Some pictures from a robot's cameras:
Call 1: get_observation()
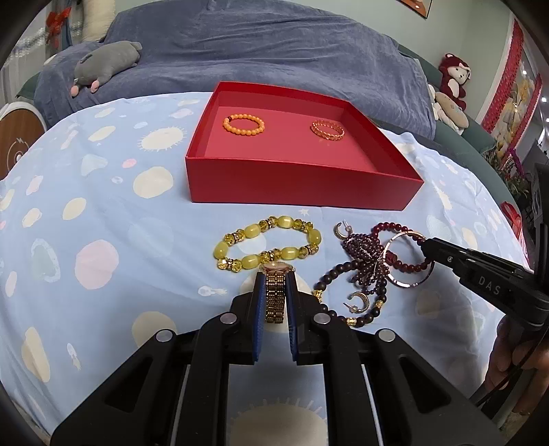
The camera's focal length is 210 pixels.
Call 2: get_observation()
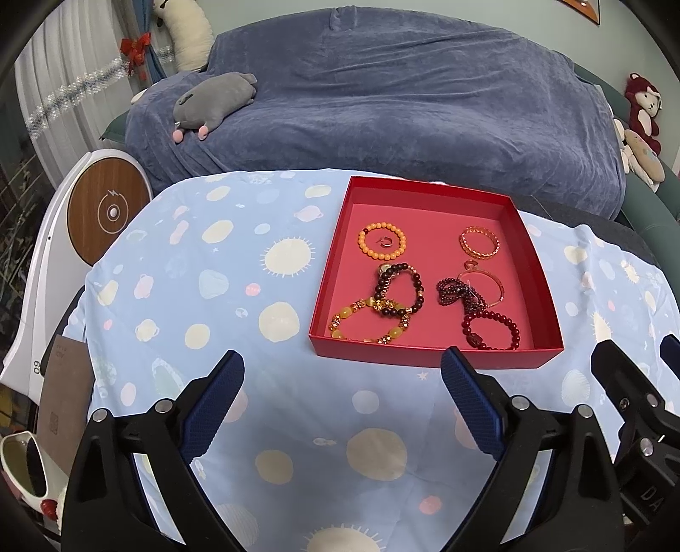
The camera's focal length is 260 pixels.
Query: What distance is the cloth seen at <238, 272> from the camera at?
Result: 32 centimeters
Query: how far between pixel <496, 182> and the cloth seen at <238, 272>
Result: 86 centimeters
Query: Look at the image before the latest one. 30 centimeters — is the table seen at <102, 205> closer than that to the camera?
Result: yes
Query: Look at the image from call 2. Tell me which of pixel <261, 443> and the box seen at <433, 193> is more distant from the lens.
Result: the box seen at <433, 193>
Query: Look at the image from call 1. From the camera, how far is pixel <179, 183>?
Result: 19 centimeters
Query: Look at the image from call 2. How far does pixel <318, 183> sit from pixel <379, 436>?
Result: 39 centimeters
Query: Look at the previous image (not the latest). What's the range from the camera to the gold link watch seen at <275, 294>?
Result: 12 centimeters
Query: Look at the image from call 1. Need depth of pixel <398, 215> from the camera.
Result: 22 centimeters
